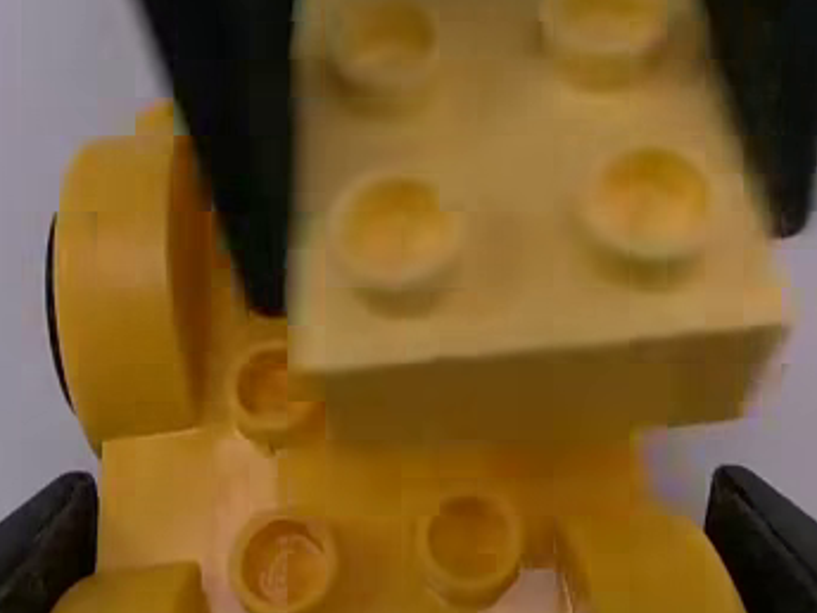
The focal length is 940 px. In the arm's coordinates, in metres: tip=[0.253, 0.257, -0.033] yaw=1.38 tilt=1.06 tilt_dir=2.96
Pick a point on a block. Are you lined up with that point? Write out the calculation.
Block: pixel (530, 245)
Where the gripper would land if lowered vertically: (411, 526)
Error right in the picture ≈ 0.010 m
Error up in the picture ≈ 0.009 m
Picture right, in the arm's axes = (cos(yaw), sin(yaw)) = (cos(1.38), sin(1.38)) = (0.190, 0.982)
Picture up, in the arm's axes = (-sin(yaw), cos(yaw)) = (-0.982, 0.190)
Move = error right × picture right + error up × picture up = 0.010 × (0.190, 0.982) + 0.009 × (-0.982, 0.190) = (-0.007, 0.012) m
New position = tip + move = (0.253, 0.257) + (-0.007, 0.012) = (0.246, 0.269) m
Length of the move = √((-0.007)² + 0.012²) = 0.014 m
Lined up (within 0.02 m)? 0.014 < 0.02, so yes
